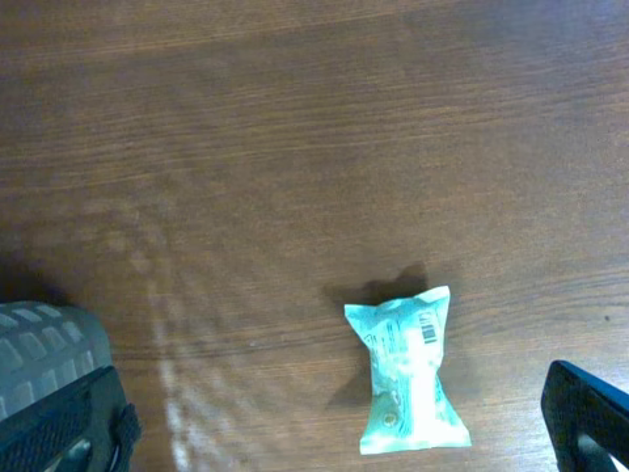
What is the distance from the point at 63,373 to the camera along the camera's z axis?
0.989ft

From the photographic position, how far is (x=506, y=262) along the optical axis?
1.143ft

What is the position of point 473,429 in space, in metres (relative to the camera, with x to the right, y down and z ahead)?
(0.137, 0.166, 0.356)

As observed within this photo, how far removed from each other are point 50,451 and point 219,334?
0.31 metres

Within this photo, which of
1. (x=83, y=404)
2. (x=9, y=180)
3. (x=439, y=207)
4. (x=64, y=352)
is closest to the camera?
(x=83, y=404)

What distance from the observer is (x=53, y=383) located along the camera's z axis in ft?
0.95

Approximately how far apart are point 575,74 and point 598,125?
46 millimetres

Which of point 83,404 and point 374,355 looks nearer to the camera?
point 83,404

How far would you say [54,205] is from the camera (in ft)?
1.27

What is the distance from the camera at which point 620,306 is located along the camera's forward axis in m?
0.34

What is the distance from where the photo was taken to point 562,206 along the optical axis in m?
0.34

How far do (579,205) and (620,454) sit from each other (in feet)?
1.07

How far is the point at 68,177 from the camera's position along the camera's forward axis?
0.39 metres

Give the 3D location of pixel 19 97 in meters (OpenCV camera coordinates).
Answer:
(-0.261, -0.122, 0.388)

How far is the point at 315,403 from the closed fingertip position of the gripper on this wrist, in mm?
296

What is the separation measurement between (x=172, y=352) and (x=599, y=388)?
0.36 metres

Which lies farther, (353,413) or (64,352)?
(353,413)

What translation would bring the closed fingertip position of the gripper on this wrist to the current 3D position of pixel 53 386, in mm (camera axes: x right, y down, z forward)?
(-176, 65, 192)

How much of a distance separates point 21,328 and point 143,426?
150mm

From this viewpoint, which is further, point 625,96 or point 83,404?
point 625,96

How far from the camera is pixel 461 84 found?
347mm

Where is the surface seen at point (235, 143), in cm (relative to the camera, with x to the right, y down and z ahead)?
(-6.7, -7.9, 36.9)

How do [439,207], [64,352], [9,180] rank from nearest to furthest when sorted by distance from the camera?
1. [64,352]
2. [439,207]
3. [9,180]

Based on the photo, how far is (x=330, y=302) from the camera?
36.5 centimetres

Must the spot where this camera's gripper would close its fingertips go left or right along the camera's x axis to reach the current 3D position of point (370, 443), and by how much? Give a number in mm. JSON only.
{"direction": "right", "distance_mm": 39}

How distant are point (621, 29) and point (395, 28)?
0.18 metres

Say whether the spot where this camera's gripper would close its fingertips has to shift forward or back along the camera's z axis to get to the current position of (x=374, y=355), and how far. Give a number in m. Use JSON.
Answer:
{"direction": "forward", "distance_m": 0.238}
